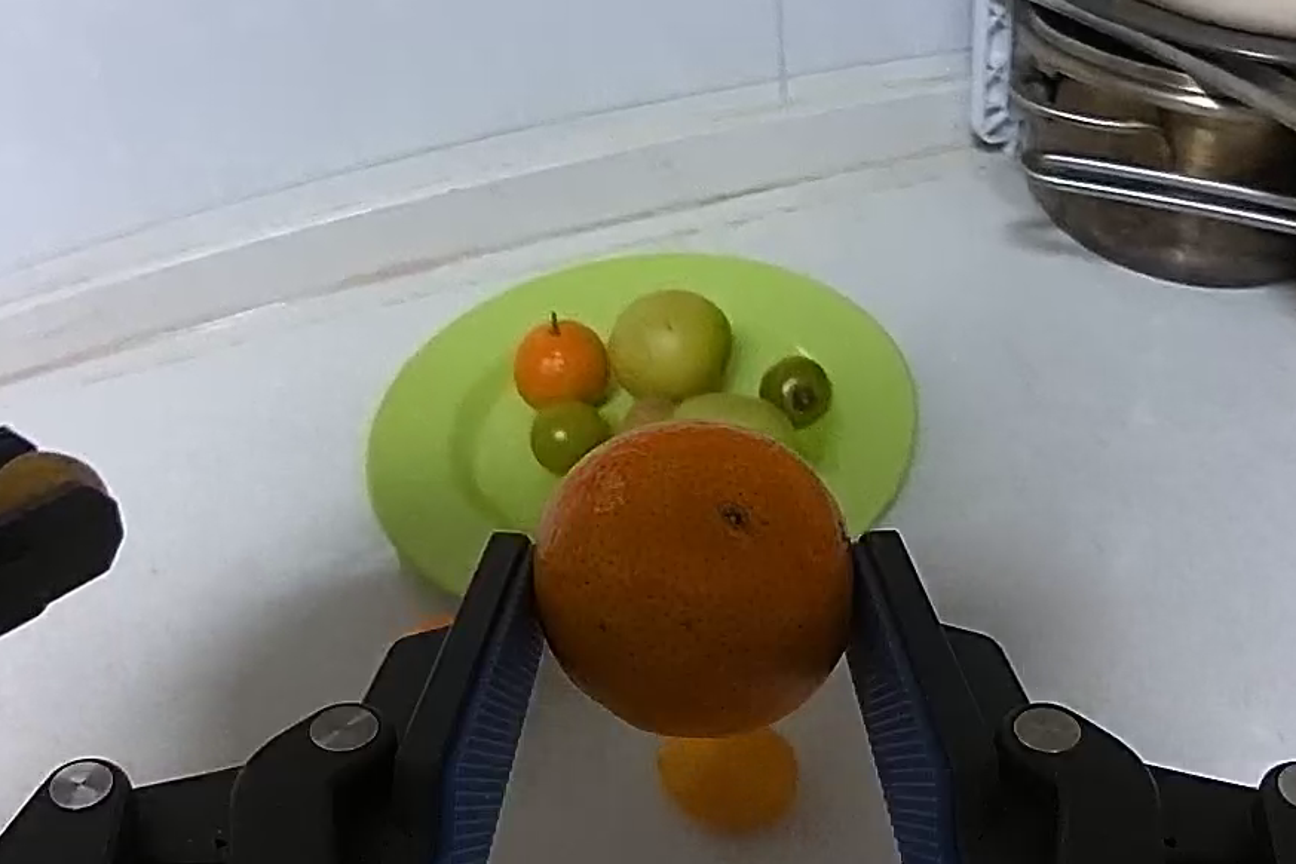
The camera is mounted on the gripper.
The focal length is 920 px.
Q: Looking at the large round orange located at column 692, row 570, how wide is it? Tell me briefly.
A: 3.7 cm or so.
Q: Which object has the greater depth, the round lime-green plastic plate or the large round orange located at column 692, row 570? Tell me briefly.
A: Farther: the round lime-green plastic plate
